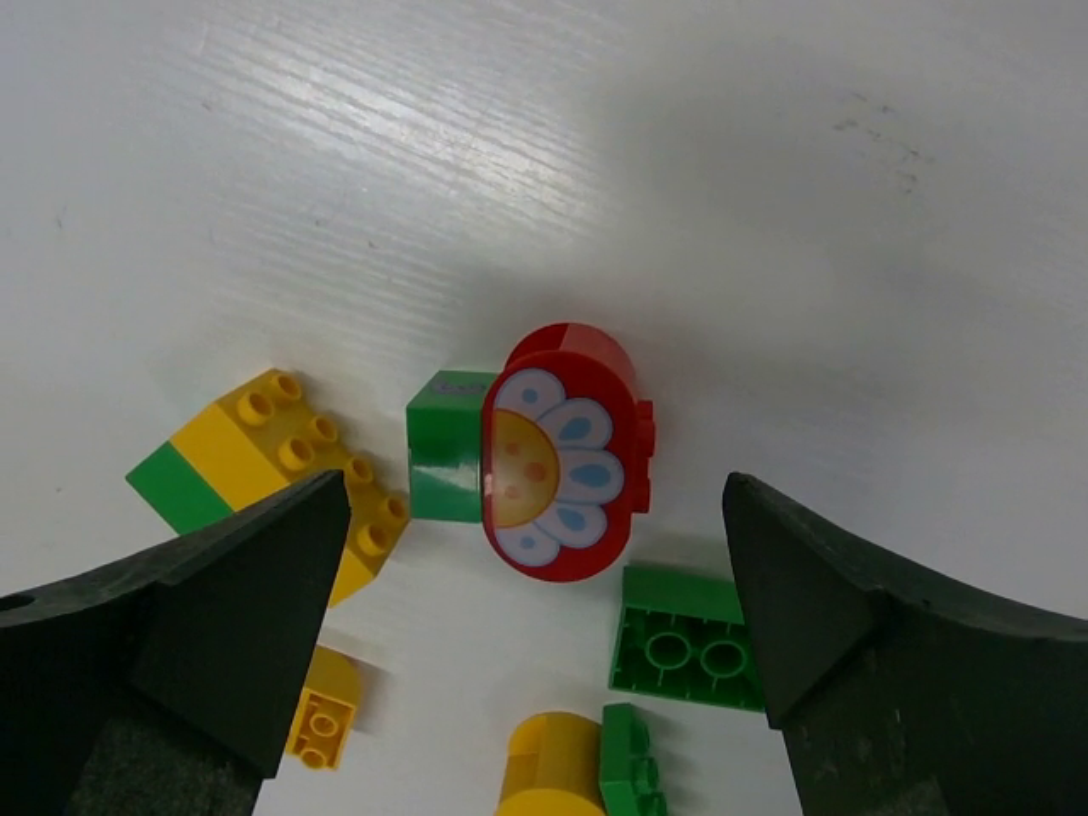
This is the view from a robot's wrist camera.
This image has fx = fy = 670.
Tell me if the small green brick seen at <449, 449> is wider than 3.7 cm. No
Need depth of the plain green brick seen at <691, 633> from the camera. The depth is 19.3 cm.
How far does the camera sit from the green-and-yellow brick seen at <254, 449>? Approximately 17.2 cm.
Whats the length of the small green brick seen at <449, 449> Around 4.1 cm, longest side.
